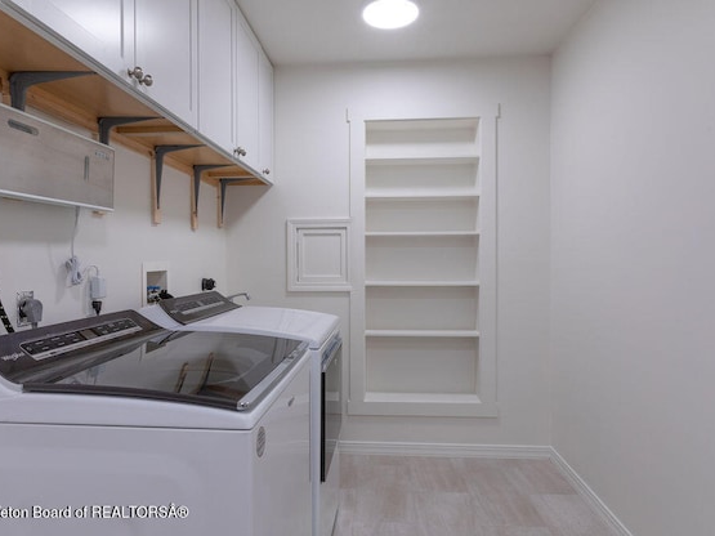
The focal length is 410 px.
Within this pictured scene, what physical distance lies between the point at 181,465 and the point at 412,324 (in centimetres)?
224

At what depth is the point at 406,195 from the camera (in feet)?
8.98

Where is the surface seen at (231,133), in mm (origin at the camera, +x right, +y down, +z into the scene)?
(-603, -642, 1967)

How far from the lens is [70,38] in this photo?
0.91 m

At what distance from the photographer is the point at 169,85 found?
1368 mm

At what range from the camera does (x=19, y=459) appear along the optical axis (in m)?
0.81

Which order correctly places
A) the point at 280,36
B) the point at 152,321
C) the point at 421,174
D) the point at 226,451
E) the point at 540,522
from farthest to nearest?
the point at 421,174 → the point at 280,36 → the point at 540,522 → the point at 152,321 → the point at 226,451

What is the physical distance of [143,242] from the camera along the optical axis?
1786 millimetres

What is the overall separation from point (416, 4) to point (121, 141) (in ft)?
5.14

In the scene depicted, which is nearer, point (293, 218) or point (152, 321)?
point (152, 321)

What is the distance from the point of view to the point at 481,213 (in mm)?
2703

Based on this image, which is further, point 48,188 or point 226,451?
point 48,188

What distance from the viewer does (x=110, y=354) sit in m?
1.15

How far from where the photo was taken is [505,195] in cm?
270

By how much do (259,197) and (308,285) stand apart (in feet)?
2.26

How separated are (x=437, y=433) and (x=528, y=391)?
656 millimetres

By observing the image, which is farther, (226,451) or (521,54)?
(521,54)

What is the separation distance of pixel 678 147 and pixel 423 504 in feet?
6.51

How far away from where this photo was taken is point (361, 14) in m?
2.20

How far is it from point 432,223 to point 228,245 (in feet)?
4.67

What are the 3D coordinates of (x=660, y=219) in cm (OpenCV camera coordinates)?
(118, -19, 163)

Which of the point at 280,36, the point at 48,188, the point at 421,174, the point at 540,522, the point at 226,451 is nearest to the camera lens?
the point at 226,451

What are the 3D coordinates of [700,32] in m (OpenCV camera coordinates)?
(1.17, -0.80, 1.42)
